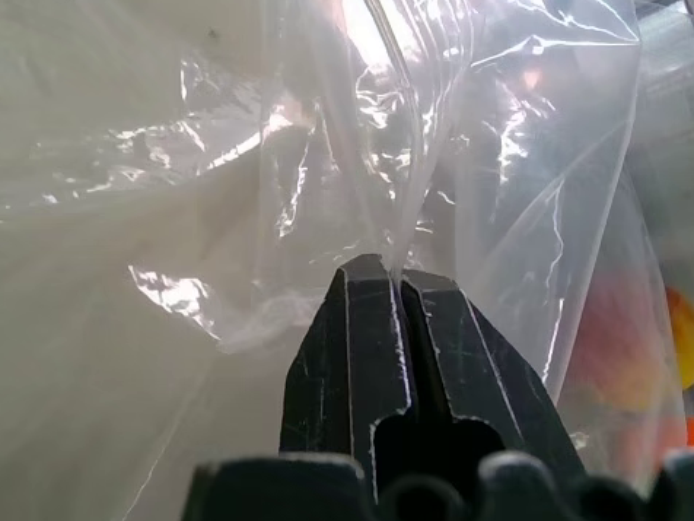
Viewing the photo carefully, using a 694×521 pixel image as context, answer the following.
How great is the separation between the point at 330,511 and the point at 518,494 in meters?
0.019

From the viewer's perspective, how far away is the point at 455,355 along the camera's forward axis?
71 mm

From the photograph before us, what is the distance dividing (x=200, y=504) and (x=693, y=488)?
0.045 metres

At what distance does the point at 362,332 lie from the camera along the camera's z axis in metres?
0.074

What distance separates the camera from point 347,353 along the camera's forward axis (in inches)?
2.78

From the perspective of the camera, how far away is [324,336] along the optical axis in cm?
7.4

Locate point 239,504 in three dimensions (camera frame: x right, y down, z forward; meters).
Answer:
(-0.010, 0.023, 0.054)

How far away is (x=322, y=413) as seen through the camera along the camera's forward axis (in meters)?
0.064

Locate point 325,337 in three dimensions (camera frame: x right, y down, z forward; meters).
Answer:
(-0.003, 0.010, 0.074)

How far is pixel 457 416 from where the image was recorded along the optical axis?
0.063m

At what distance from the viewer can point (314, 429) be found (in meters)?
0.063

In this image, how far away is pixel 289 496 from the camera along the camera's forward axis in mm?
56

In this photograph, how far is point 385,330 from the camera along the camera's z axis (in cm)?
7.4

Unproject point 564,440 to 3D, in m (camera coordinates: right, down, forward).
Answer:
(0.024, 0.019, 0.062)
